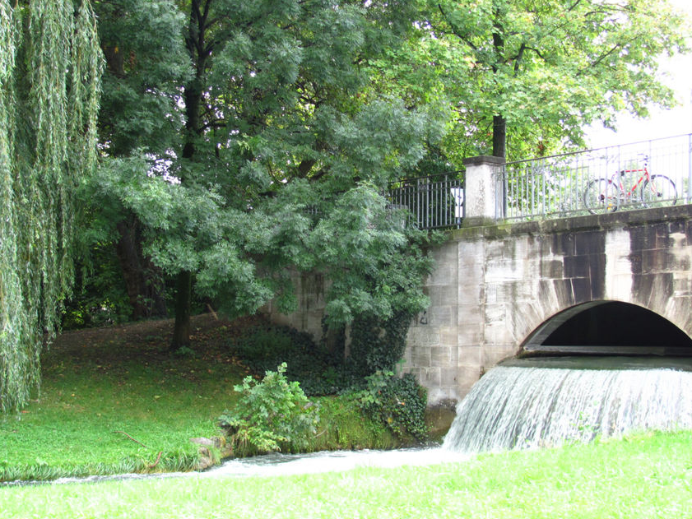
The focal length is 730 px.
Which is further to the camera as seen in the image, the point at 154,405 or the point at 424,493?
the point at 154,405

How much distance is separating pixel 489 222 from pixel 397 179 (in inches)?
89.0

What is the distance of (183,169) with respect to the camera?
12282 mm

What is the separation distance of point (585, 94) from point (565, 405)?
5892 millimetres

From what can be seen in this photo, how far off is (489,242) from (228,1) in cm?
600

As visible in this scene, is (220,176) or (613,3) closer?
(220,176)

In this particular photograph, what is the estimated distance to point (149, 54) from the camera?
458 inches

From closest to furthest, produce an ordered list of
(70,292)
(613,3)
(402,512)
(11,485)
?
(402,512) → (11,485) → (70,292) → (613,3)

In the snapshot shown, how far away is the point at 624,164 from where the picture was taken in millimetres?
11482

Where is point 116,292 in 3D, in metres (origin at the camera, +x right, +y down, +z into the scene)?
(-6.19, 0.89, 19.72)

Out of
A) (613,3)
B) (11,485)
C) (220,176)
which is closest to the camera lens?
(11,485)

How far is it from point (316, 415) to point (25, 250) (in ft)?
16.5

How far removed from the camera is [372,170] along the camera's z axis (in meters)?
12.3

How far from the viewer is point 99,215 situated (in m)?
10.9

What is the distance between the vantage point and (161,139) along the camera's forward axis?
1197 cm

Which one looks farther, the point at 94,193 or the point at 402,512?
the point at 94,193

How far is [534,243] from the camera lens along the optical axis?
12087 millimetres

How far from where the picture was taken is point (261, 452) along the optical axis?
36.3ft

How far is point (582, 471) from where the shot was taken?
6.00 metres

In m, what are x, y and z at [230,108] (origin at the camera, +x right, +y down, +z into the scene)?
(-2.11, -2.77, 13.42)

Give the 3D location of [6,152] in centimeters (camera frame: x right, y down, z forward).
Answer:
(-416, -131, 896)

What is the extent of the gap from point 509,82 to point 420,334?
193 inches

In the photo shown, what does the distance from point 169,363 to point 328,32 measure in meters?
6.70
